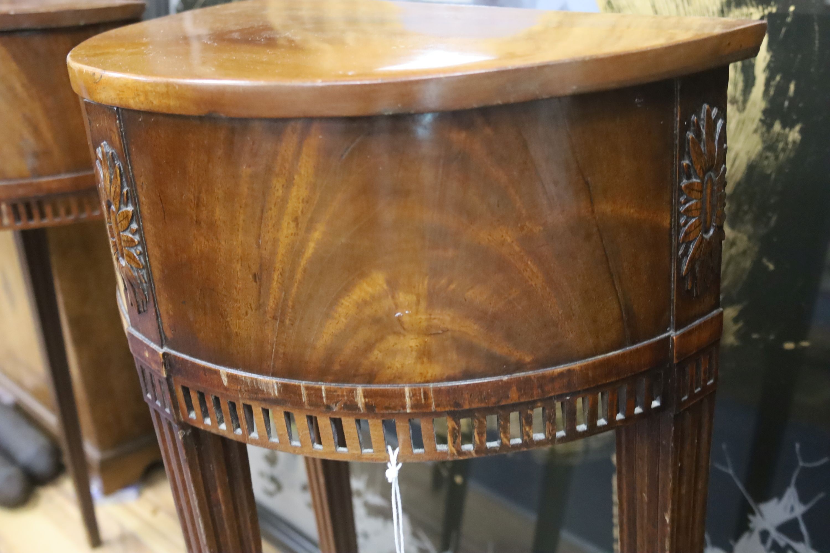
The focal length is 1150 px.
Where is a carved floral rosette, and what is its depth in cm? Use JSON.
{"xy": [701, 200], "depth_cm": 65.8}
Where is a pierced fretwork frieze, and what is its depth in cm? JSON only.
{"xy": [422, 426], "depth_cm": 66.1}
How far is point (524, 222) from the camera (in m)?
0.618
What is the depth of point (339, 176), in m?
0.609
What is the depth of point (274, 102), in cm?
59.4
